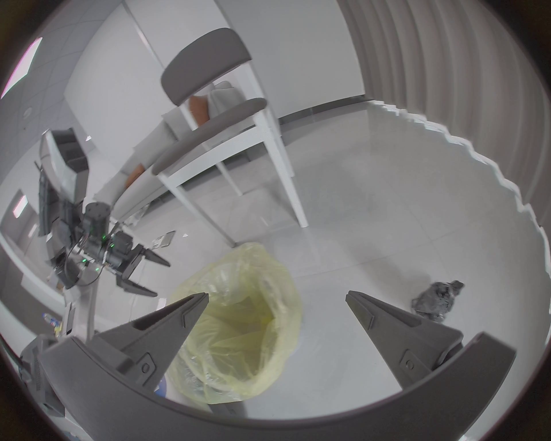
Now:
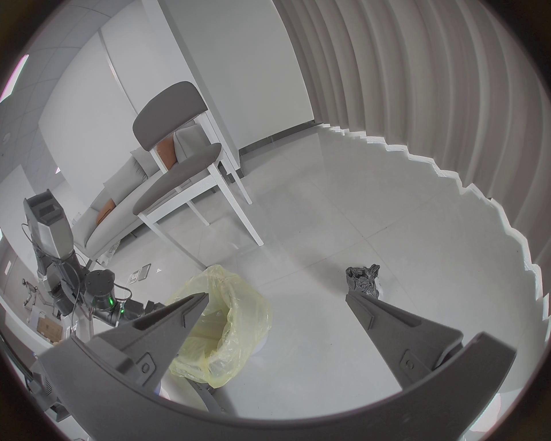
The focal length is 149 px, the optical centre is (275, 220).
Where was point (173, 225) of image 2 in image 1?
[202, 192]
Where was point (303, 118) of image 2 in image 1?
[353, 92]
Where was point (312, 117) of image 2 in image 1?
[363, 91]
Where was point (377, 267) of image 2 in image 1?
[459, 284]
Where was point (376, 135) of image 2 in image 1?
[437, 121]
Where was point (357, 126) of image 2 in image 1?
[416, 108]
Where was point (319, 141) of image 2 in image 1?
[368, 119]
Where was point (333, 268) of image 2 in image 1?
[393, 272]
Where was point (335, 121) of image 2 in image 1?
[390, 98]
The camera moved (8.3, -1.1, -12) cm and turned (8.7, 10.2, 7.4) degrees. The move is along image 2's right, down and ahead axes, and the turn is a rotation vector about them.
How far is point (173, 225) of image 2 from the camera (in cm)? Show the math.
Same point in image 1: (202, 192)
Lens distortion: too large to triangulate
Depth ≈ 123.7 cm
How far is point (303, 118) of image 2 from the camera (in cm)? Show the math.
Same point in image 1: (353, 92)
Lens distortion: too large to triangulate
Depth ≈ 177.3 cm
